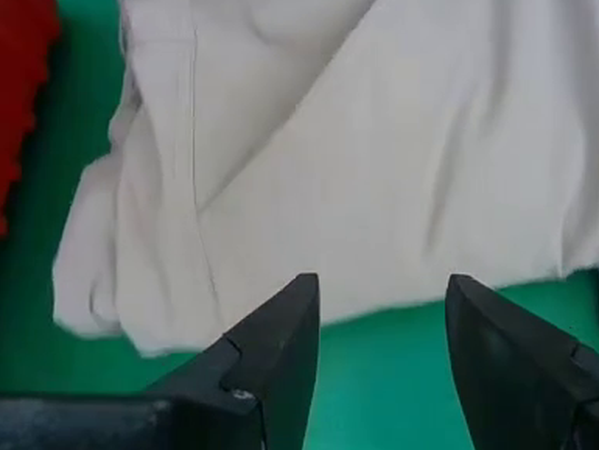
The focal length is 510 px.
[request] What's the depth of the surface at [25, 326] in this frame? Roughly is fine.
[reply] About 28 centimetres
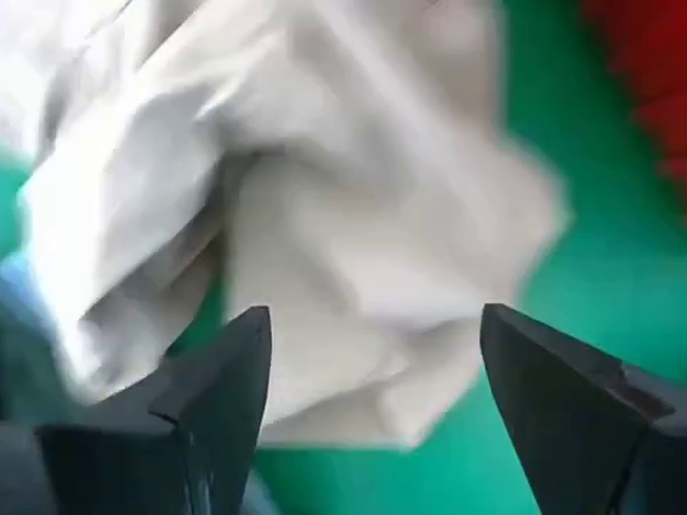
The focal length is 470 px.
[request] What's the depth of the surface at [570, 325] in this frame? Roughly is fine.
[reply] About 29 centimetres
